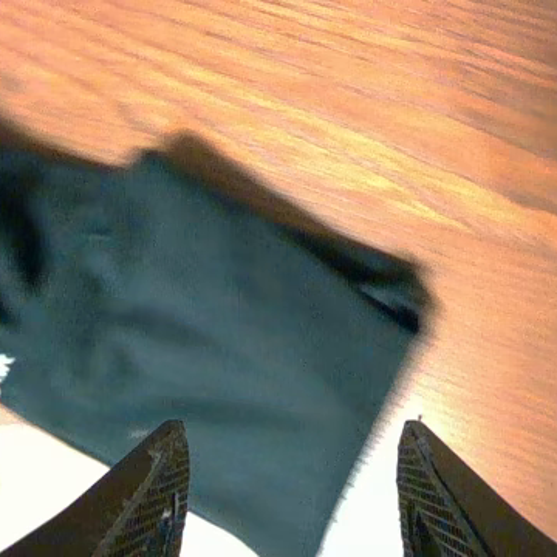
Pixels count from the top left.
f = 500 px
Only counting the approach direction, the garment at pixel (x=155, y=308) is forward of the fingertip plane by 17.8 centimetres.
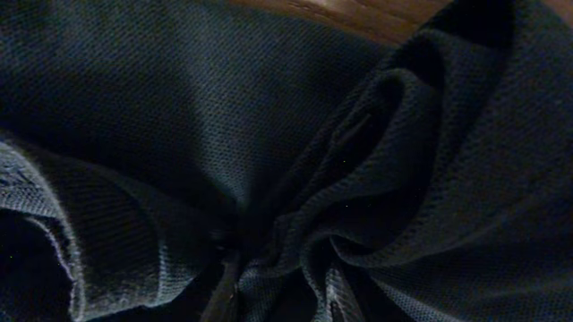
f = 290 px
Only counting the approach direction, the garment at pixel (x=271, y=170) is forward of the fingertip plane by 1.2 centimetres.
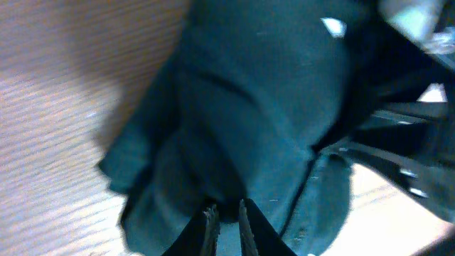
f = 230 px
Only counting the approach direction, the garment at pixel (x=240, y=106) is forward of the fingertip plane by 4.6 centimetres.
